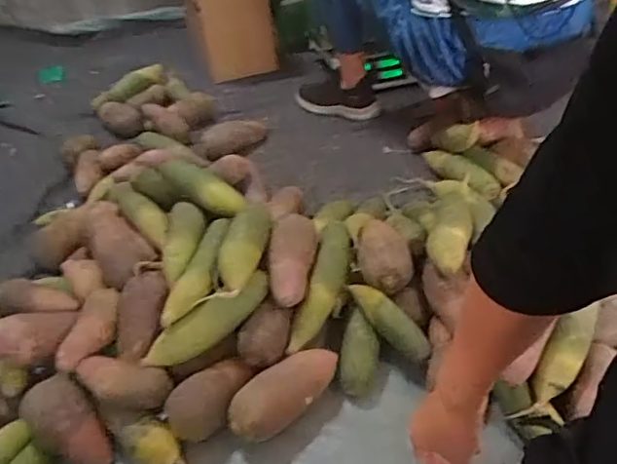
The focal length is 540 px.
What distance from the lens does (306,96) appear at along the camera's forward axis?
5.114ft

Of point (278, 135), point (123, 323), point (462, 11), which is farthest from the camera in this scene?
point (278, 135)

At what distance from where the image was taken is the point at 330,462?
71.3 cm

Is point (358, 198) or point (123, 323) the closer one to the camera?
point (123, 323)

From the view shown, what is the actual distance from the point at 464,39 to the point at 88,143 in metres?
0.905

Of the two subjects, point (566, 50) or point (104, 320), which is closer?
point (104, 320)

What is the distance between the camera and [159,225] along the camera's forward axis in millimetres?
913

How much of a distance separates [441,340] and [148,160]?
668 mm

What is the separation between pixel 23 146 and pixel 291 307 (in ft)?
3.490

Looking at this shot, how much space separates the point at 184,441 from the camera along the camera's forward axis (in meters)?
0.724

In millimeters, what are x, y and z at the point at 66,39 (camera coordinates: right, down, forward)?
(-903, -718, 2023)

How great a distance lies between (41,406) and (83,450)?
0.080 meters

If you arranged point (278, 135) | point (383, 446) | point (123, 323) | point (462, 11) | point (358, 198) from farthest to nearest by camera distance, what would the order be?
point (278, 135) > point (358, 198) > point (462, 11) > point (123, 323) > point (383, 446)

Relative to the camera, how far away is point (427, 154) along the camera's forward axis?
1.233 metres

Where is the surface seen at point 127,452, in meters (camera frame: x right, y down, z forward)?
(-0.237, 0.290, 0.711)

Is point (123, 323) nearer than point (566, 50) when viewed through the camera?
Yes

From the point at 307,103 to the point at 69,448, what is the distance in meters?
1.086

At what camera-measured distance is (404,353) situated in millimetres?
808

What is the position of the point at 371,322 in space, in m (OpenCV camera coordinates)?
(0.094, 0.135, 0.811)

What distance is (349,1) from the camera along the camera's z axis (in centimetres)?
133.2

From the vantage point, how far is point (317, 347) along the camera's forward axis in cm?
81.1

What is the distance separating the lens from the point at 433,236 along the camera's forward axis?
32.35 inches

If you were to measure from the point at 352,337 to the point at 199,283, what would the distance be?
0.240 meters
